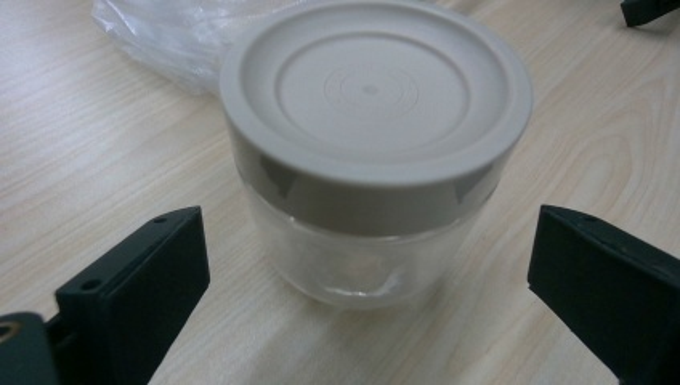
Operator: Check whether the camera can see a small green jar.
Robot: No.
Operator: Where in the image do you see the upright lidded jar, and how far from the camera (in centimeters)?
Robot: (372,151), 8.5cm
